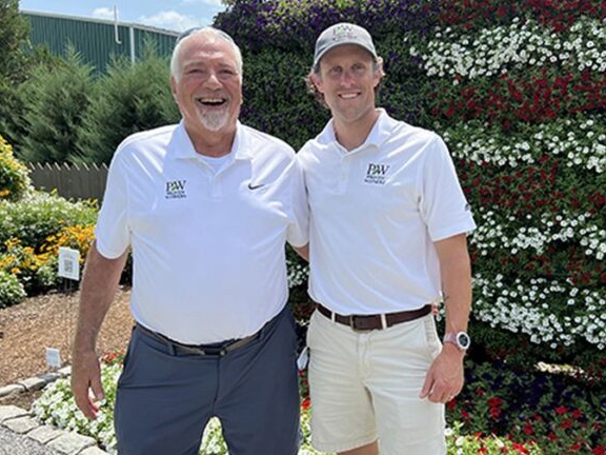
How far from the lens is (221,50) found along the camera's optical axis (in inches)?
93.3

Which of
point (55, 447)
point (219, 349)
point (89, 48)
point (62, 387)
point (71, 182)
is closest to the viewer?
point (219, 349)

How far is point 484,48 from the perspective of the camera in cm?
438

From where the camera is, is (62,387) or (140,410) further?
(62,387)

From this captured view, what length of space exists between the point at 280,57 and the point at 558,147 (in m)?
2.60

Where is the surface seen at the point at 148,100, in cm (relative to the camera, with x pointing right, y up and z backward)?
(-424, 350, -1677)

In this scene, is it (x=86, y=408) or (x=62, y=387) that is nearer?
(x=86, y=408)

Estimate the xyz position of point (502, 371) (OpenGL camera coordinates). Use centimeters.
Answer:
(151, -109, -444)

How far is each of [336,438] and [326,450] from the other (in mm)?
79

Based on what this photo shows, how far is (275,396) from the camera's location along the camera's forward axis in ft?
7.85

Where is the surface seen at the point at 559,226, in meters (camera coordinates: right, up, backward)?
(1.85, 0.00, -4.20)

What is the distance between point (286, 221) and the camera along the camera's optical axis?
93.5 inches

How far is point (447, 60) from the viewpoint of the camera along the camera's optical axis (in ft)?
15.1

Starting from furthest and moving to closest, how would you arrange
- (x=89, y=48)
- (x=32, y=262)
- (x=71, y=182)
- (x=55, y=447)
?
(x=89, y=48), (x=71, y=182), (x=32, y=262), (x=55, y=447)

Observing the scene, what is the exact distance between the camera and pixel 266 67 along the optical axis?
5.45 metres

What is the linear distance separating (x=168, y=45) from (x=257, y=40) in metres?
21.6

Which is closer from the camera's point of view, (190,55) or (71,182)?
(190,55)

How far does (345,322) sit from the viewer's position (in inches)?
91.7

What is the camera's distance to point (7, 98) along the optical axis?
21.0 meters

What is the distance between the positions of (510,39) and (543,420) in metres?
2.69

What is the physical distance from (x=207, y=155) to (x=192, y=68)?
34 cm

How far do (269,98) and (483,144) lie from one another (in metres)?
2.08

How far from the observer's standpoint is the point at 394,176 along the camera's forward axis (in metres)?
2.24
